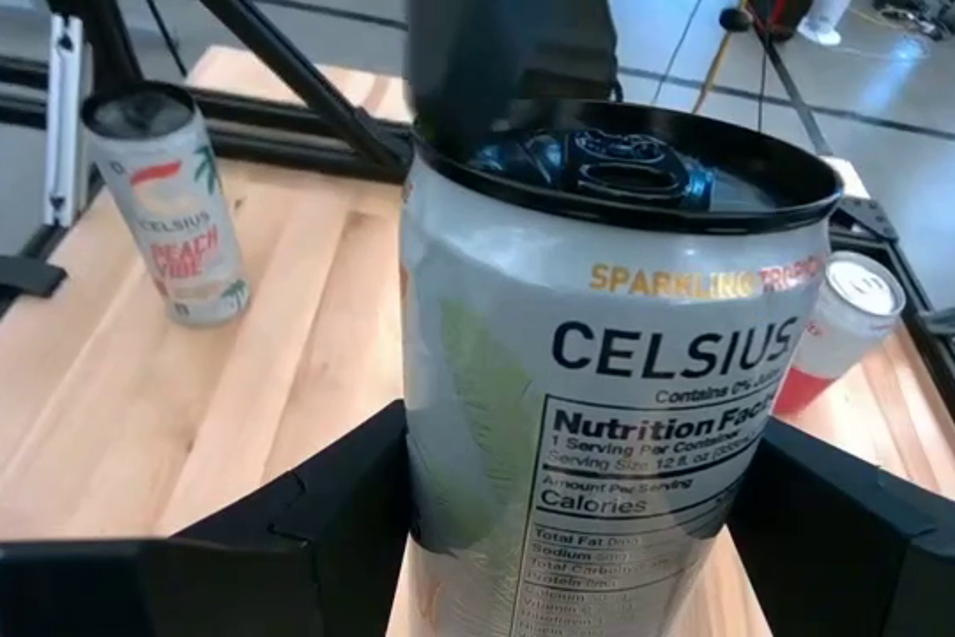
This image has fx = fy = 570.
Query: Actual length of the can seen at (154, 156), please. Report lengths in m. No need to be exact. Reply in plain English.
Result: At full length, the can seen at (154, 156) measures close to 0.15 m.
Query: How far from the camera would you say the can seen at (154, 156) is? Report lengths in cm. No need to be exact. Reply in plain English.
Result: The can seen at (154, 156) has a depth from the camera of 30 cm.
